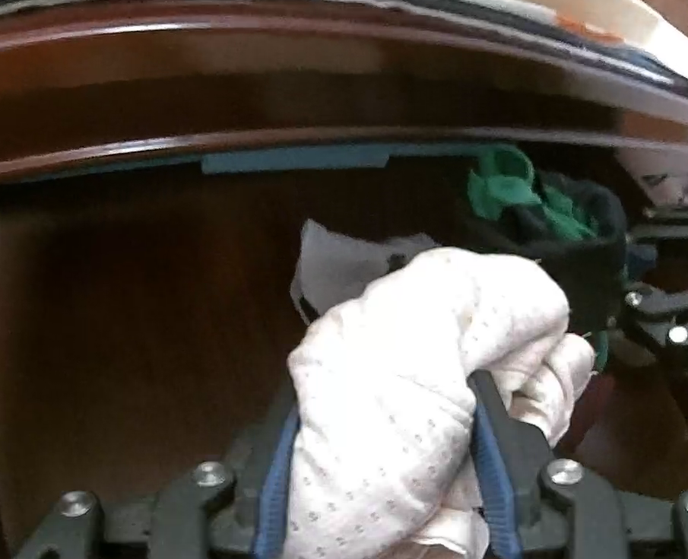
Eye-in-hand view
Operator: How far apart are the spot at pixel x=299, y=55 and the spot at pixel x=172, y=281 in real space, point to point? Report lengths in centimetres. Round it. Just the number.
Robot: 15
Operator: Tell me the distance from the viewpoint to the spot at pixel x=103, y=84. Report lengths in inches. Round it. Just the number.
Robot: 4
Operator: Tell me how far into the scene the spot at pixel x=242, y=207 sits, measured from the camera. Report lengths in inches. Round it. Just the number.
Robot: 11
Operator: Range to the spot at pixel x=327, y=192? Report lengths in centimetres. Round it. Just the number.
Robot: 29
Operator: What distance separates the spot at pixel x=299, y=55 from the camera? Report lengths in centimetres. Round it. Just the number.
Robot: 12
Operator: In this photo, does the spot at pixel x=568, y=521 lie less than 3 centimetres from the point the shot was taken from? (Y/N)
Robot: N
